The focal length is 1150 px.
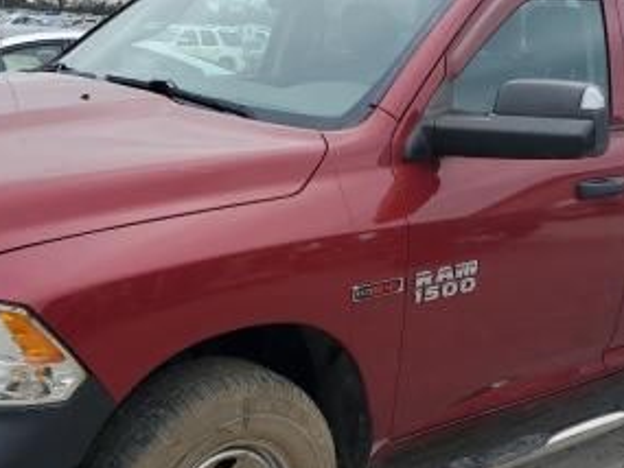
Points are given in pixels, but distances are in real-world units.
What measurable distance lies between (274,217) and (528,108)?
0.79m

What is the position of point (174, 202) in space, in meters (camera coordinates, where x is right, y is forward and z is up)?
(-0.34, 2.80, 0.08)

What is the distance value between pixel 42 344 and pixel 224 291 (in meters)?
0.49

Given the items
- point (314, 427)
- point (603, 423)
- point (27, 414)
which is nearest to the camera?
point (27, 414)

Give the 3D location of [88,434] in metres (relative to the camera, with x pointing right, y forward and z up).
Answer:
(-0.51, 2.62, -0.46)

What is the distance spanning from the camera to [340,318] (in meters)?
3.09

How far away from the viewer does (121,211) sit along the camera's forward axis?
2.71 m

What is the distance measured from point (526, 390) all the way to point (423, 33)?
4.09 feet

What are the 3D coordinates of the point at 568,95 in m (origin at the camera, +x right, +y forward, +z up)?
(0.69, 3.15, 0.37)

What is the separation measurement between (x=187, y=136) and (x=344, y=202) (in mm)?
460

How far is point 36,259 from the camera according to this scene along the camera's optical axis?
2.54m

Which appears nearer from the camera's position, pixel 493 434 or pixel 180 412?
pixel 180 412

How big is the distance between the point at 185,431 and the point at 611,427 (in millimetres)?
1943

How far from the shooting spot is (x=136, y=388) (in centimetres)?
281

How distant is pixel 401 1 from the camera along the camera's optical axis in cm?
364

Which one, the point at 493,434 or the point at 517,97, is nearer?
the point at 517,97

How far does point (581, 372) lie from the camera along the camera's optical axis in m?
4.08

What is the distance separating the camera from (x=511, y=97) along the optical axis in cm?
321

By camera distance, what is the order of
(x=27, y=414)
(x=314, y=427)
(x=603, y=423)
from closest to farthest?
(x=27, y=414), (x=314, y=427), (x=603, y=423)

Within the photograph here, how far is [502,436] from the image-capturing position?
14.8 ft

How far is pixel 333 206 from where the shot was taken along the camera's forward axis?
3.05 metres

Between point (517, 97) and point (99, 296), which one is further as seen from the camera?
point (517, 97)

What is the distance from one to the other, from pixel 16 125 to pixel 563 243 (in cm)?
175
